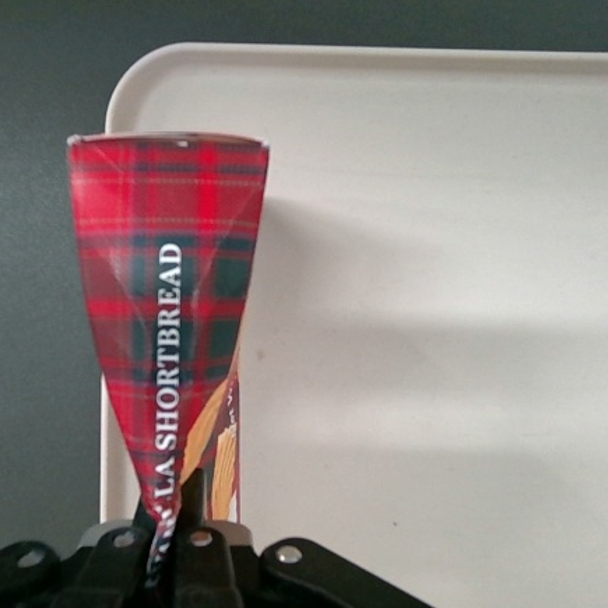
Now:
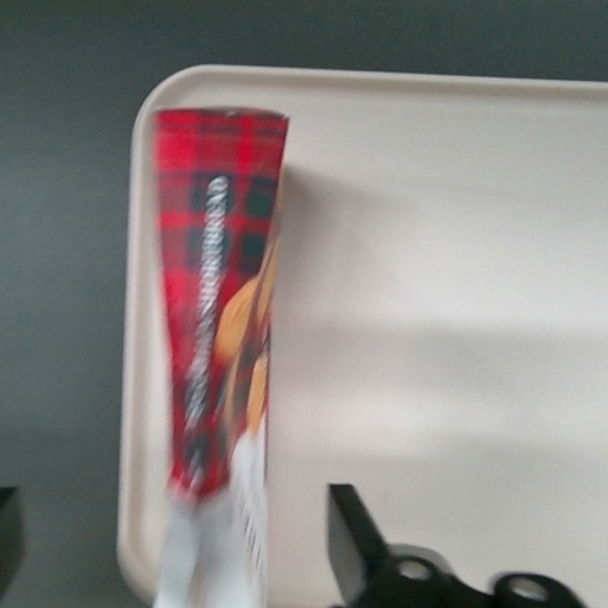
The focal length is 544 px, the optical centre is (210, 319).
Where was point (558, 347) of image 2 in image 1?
[583, 348]
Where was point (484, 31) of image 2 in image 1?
[492, 0]
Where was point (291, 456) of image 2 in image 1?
[291, 478]
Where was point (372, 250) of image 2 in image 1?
[375, 246]
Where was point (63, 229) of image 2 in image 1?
[29, 231]
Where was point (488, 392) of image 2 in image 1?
[507, 400]
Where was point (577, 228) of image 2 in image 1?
[601, 216]
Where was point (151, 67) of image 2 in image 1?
[123, 48]
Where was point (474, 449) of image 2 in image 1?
[494, 464]
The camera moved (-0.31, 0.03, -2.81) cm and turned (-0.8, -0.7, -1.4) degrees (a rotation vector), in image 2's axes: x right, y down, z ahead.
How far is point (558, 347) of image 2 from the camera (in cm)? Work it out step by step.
Same point in image 1: (583, 348)
Lens distortion: small
With the camera's turn undone = (583, 348) rotated by (0.8, 0.7, 1.4) degrees = (592, 350)
Parallax in x = 592 - 558 = 34 px
Pixels from centre = 592 - 210 = 382 px
Depth = (focal length * move right - pixels from centre * move ahead) / parallax = (544 * (-0.31) - 382 * (-2.81)) / 34 = (-168.64 - (-1073.42)) / 34 = 904.78 / 34 = 26.6 cm
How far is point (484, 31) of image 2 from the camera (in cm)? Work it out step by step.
Same point in image 1: (492, 0)
Lens distortion: small
With the camera's turn undone = (492, 0) rotated by (0.8, 0.7, 1.4) degrees = (511, -5)
Parallax in y = -5 - 31 = -36 px
Pixels from centre = -5 - 319 = -324 px
Depth = (focal length * move down - pixels from centre * move ahead) / parallax = (544 * 0.03 - (-324) * (-2.81)) / (-36) = (16.32 - 910.44) / (-36) = -894.12 / (-36) = 24.8 cm
